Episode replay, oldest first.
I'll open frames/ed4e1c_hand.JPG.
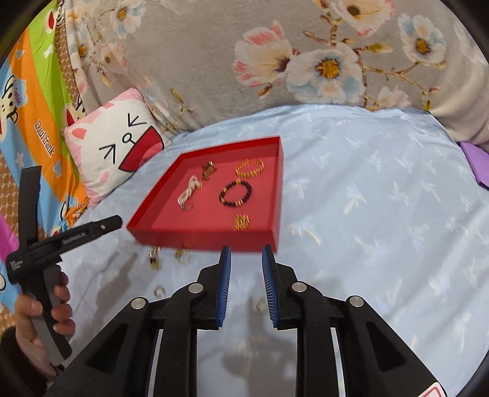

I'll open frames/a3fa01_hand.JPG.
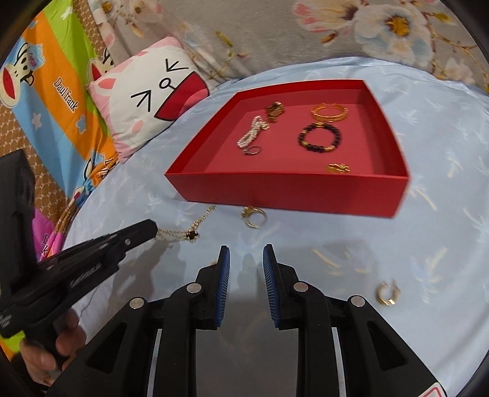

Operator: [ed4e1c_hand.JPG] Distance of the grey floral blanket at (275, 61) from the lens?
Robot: 39.4 centimetres
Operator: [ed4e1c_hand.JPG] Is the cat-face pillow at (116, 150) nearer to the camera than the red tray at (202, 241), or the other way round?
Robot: the red tray
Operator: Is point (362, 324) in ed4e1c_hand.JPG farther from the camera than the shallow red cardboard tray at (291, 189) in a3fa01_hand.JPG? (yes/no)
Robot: no
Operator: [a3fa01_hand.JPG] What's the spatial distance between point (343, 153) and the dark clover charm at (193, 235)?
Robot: 19.8 centimetres
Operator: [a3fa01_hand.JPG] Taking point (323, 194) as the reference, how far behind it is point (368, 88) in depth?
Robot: 4.9 centimetres
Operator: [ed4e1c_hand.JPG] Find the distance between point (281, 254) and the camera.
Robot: 23.0 centimetres
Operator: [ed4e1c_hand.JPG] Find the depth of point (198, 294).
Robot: 7.4 centimetres
